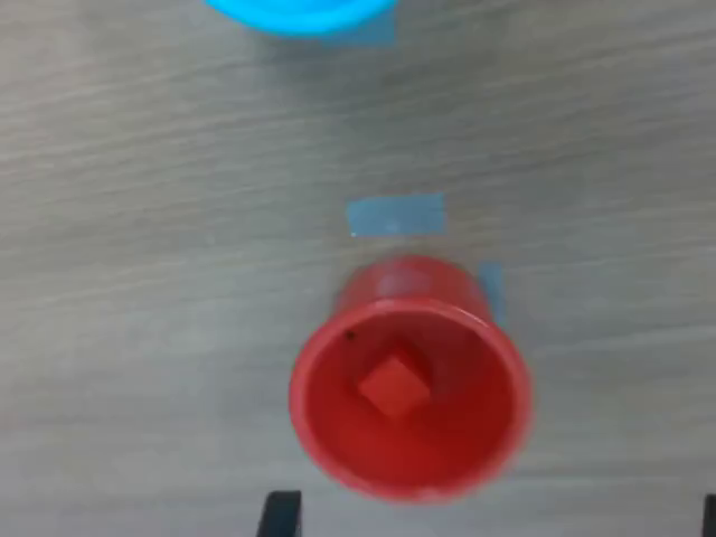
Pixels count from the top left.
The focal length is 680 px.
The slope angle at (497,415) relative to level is 86°.
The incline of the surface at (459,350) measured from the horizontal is 10°.
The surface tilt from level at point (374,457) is 86°.
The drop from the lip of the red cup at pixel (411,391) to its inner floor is 6.7 cm.
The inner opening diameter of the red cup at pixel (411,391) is 8.7 cm.
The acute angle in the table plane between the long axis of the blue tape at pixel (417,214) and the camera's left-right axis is 4°.
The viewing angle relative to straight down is 24°.
